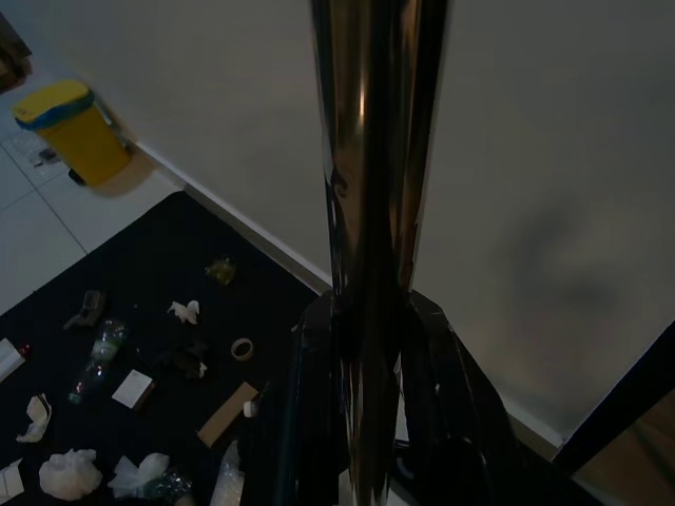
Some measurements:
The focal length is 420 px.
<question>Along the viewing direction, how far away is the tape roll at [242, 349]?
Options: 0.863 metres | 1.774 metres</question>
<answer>0.863 metres</answer>
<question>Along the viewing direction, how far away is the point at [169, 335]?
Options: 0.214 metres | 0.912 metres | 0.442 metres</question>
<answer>0.912 metres</answer>
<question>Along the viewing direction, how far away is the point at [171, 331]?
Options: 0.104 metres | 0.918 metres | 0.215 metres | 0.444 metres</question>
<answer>0.918 metres</answer>
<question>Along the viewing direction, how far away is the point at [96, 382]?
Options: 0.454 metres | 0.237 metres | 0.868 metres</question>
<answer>0.868 metres</answer>
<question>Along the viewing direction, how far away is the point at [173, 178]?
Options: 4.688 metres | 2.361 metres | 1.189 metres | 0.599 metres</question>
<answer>1.189 metres</answer>
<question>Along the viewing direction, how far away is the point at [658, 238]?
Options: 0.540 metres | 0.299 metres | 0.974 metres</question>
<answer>0.299 metres</answer>
